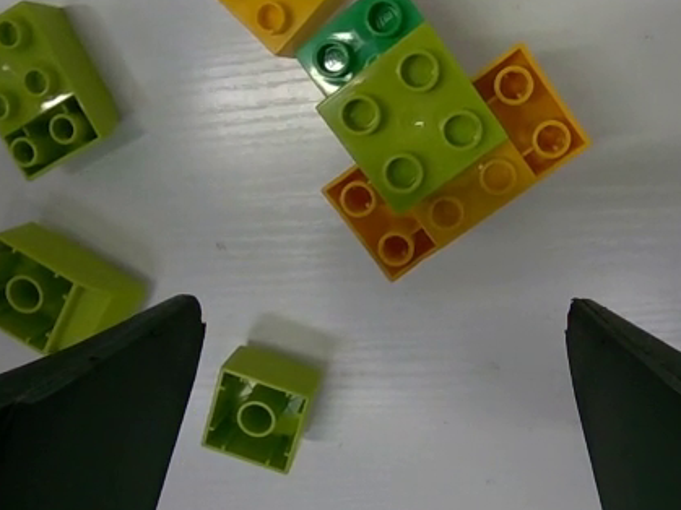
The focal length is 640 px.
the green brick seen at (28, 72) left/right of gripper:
left
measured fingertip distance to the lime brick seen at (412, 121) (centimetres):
4
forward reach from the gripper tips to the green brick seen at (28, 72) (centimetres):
8
